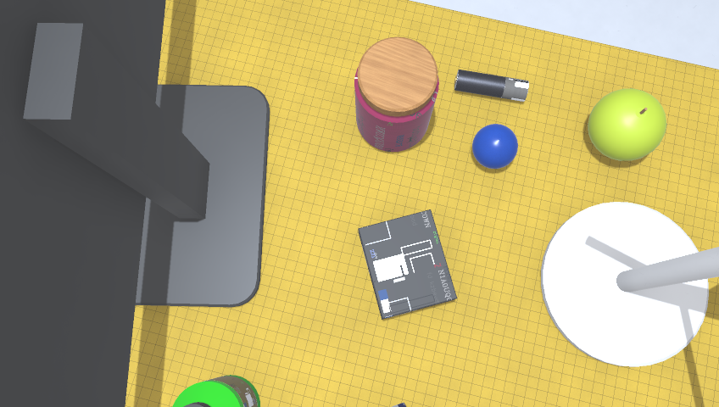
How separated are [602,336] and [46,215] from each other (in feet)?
1.51

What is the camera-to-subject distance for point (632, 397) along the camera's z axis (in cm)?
54.9

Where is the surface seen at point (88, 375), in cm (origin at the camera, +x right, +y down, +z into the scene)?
(-17.9, 11.3, 40.0)

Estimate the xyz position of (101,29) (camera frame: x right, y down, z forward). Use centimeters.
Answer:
(-17.4, -11.7, 40.9)

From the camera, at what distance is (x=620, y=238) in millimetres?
567

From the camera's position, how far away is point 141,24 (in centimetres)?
47.9

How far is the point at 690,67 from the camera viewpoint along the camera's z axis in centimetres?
61.8

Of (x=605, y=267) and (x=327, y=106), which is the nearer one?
(x=605, y=267)

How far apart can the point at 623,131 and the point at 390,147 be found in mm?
211

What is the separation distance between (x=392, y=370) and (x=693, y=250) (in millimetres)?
301

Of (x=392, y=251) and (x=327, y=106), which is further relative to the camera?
(x=327, y=106)

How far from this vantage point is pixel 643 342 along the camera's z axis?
1.791ft

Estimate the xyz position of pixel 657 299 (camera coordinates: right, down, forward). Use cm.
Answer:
(27.2, 8.8, 55.4)

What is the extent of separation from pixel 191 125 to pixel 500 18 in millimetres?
1228

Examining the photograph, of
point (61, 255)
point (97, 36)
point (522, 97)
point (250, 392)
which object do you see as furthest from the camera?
point (522, 97)

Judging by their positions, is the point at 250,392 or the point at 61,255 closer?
the point at 61,255

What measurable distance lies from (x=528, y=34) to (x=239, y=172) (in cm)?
32.8

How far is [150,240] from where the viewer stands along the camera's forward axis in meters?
0.58

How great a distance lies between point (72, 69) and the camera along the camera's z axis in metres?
0.32

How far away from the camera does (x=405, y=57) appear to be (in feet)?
1.66

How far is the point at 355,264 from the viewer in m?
0.58

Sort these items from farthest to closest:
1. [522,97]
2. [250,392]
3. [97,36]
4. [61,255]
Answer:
[522,97], [250,392], [97,36], [61,255]
